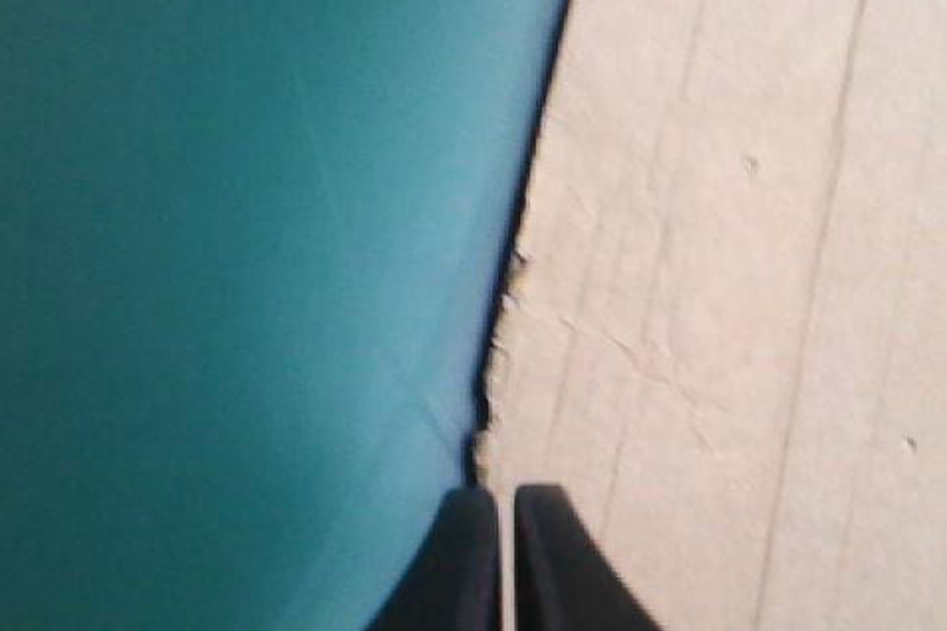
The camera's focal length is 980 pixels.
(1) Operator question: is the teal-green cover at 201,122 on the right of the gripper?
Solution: no
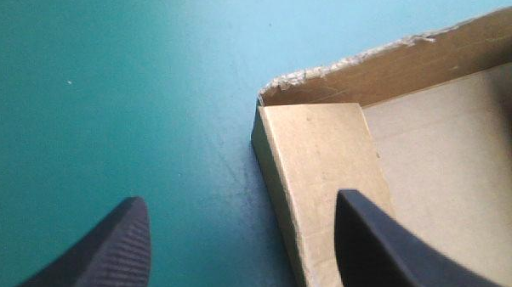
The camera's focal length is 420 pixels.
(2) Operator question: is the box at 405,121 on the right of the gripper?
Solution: yes
